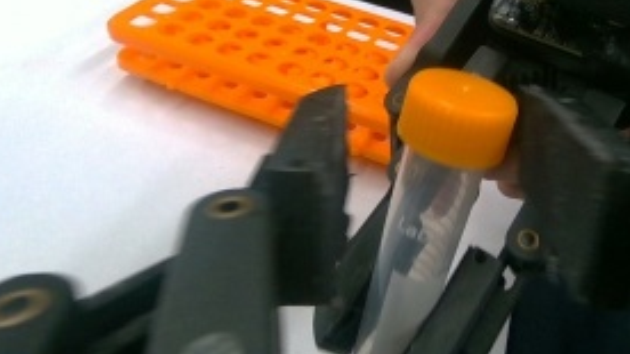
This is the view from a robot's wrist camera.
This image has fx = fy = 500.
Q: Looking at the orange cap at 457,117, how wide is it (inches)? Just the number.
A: 0.8
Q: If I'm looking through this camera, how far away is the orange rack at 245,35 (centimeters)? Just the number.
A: 35.0
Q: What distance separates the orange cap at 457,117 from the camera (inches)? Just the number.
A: 3.5
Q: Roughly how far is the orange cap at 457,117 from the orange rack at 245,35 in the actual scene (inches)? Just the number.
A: 11.4
